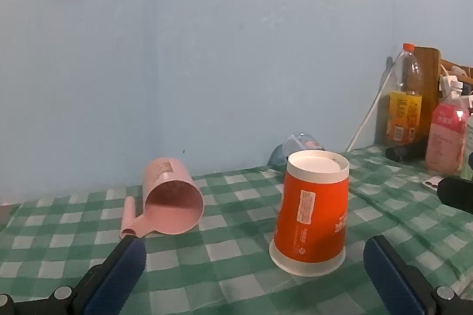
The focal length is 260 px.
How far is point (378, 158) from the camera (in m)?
0.537
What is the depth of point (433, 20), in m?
0.605
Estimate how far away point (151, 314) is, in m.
0.187
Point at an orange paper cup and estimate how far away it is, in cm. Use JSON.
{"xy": [308, 245], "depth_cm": 22.6}
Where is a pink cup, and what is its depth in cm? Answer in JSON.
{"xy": [173, 200], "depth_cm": 35.8}
